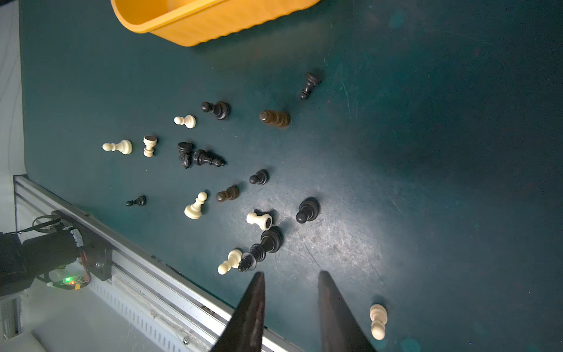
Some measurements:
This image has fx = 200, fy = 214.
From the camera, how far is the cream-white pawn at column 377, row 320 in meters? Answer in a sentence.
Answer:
The estimated depth of the cream-white pawn at column 377, row 320 from the camera is 0.185 meters.
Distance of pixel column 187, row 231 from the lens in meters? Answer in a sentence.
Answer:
The z-distance from the camera to pixel column 187, row 231 is 0.290 meters.
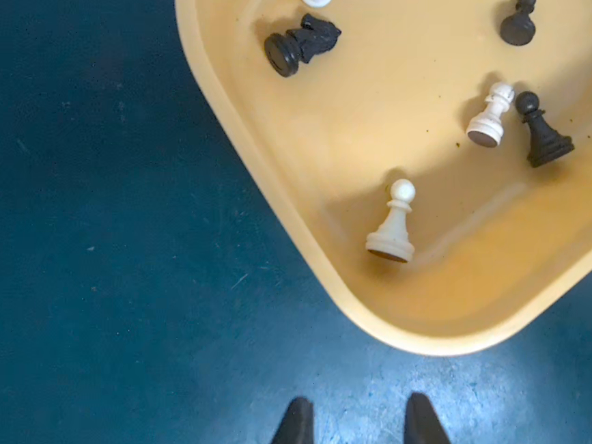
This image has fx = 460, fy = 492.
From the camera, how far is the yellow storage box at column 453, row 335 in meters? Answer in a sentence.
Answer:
The estimated depth of the yellow storage box at column 453, row 335 from the camera is 0.145 meters.
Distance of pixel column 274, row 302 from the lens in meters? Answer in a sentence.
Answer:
The z-distance from the camera to pixel column 274, row 302 is 0.205 meters.
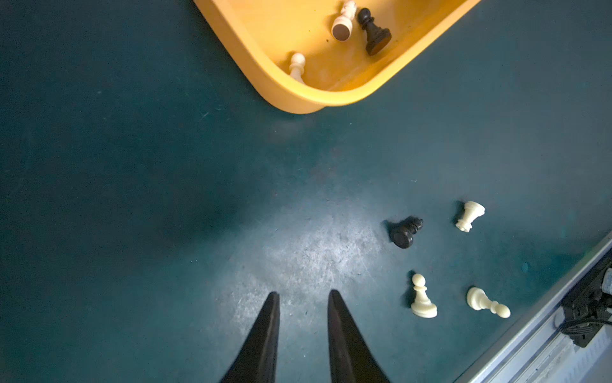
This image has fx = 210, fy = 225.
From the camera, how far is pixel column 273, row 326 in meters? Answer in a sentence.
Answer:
The estimated depth of pixel column 273, row 326 from the camera is 0.076 meters.
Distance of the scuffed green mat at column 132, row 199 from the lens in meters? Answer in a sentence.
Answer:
The z-distance from the camera to the scuffed green mat at column 132, row 199 is 0.136 meters.
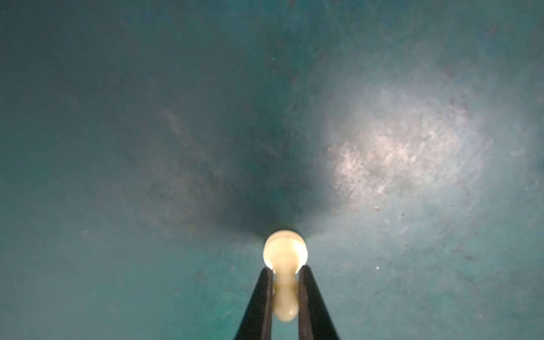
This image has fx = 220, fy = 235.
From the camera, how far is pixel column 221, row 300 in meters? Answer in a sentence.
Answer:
The estimated depth of pixel column 221, row 300 from the camera is 0.132 meters.
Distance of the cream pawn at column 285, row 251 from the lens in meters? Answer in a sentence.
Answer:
The z-distance from the camera to the cream pawn at column 285, row 251 is 0.098 meters.
